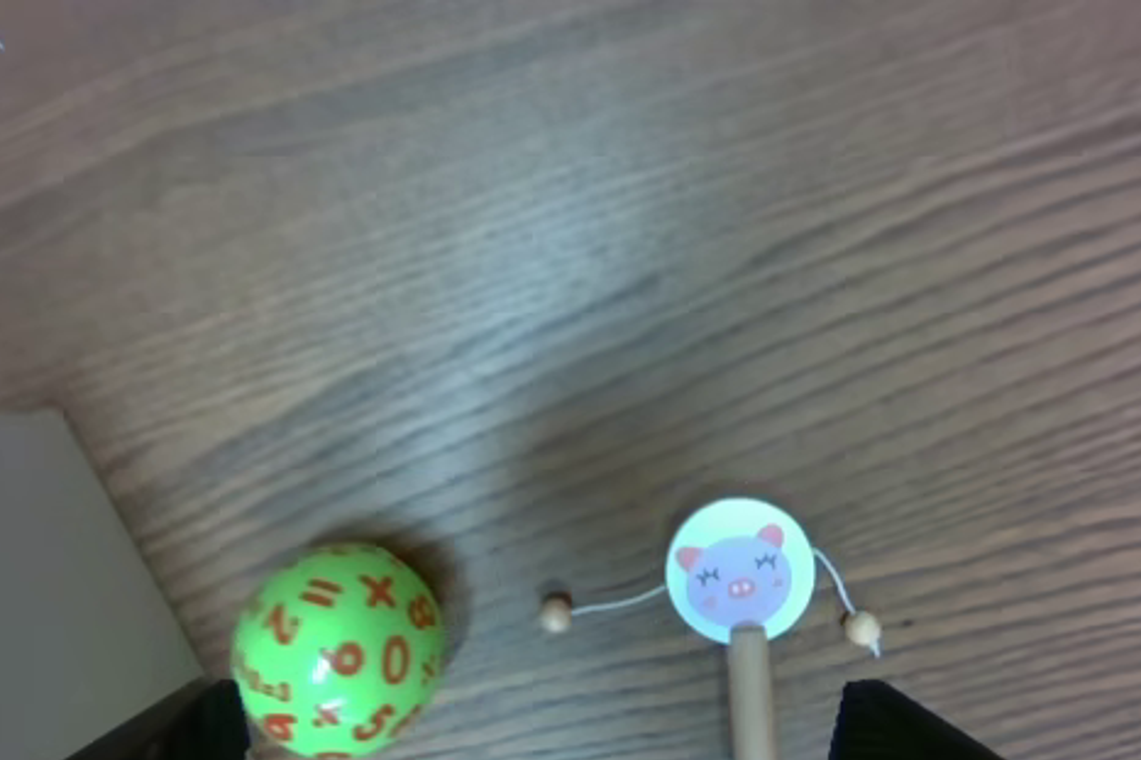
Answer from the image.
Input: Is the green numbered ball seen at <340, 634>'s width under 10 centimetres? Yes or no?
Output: Yes.
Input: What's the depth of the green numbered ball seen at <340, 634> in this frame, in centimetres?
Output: 22.6 centimetres.
